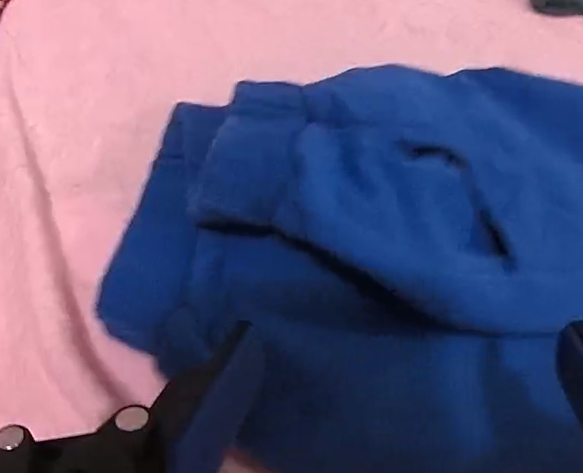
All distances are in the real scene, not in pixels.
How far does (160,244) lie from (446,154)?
11.2 cm

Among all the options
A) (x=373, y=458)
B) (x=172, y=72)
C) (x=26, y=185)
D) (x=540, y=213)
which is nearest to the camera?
(x=373, y=458)

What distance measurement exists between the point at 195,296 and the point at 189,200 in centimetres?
3.5

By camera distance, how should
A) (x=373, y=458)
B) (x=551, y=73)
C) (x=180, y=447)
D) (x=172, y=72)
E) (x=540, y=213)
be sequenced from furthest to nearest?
(x=551, y=73) > (x=172, y=72) > (x=540, y=213) > (x=373, y=458) > (x=180, y=447)

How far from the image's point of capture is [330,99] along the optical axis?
0.171 metres

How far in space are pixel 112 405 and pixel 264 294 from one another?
6.6 cm

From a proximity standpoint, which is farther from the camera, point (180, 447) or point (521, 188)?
point (521, 188)

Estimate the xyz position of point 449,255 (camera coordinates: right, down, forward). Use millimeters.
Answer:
(52, 6, 148)

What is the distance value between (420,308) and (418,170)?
0.162 feet

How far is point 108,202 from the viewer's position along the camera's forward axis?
0.200 metres

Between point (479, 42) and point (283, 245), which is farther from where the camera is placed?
point (479, 42)

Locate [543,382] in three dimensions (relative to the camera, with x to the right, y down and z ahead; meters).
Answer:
(0.083, 0.052, 0.136)

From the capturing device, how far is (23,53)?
25.3 centimetres

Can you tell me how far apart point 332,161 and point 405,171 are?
0.086 feet

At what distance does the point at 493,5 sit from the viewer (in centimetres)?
33.4

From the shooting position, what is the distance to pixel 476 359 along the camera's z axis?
144 mm

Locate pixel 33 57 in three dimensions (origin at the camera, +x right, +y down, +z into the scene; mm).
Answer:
(-174, -107, 252)

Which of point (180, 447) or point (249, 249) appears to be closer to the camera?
point (180, 447)

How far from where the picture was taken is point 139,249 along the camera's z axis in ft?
0.542

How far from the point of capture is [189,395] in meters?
0.088

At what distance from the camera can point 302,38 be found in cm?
27.8

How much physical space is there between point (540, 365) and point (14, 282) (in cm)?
20.2

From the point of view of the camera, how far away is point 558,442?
0.409 feet
